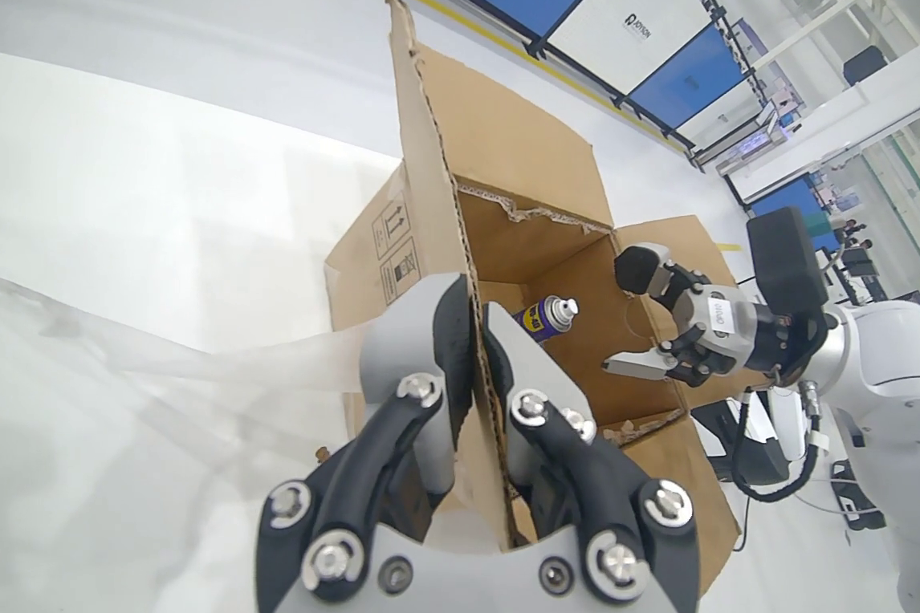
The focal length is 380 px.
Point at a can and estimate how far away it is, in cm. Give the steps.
Pixel: (551, 315)
Endpoints: (540, 300), (558, 335)
Size in the image = √((558 - 540)² + (335 - 300)²) = 39 px
True size ≈ 4.4 cm
Distance from the camera = focal length · true size / size in the image = 380 · 4.4 / 39 = 42.9 cm
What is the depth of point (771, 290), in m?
0.229
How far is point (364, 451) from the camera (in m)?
0.076
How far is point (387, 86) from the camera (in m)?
1.587
